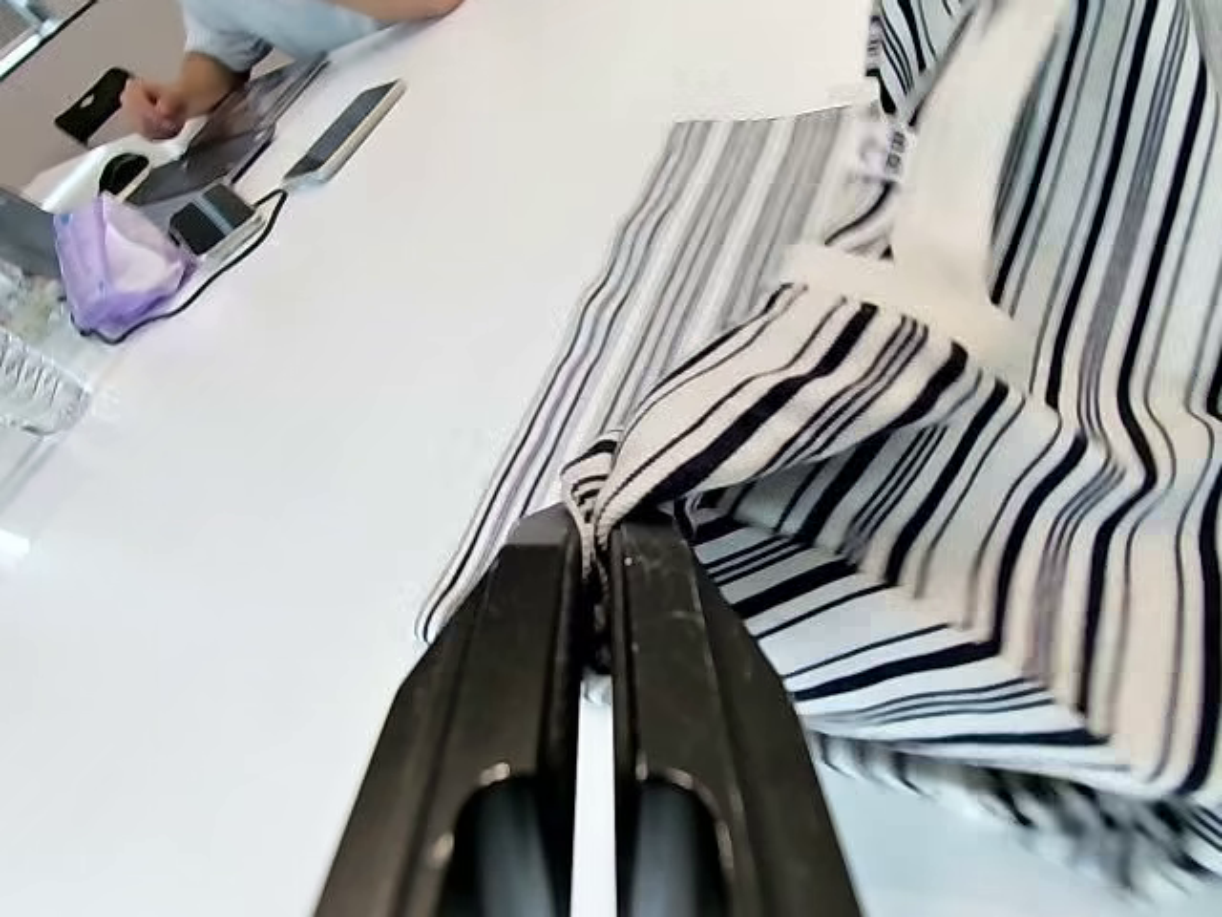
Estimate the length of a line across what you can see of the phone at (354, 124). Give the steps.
Real span ≈ 15.8 cm
Edge pixels: (301, 184), (393, 82)
Span in the image = √((393 − 301)² + (184 − 82)²) = 137 px
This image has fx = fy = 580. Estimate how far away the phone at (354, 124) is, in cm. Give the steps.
Depth = focal length × real span / span in the image = 580 × 15.8 / 137 = 66.9 cm
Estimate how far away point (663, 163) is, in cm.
36.4
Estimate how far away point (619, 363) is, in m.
0.279
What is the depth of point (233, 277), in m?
0.571
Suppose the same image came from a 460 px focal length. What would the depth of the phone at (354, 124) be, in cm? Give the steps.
Depth = focal length × real span / span in the image = 460 × 15.8 / 137 = 53.1 cm
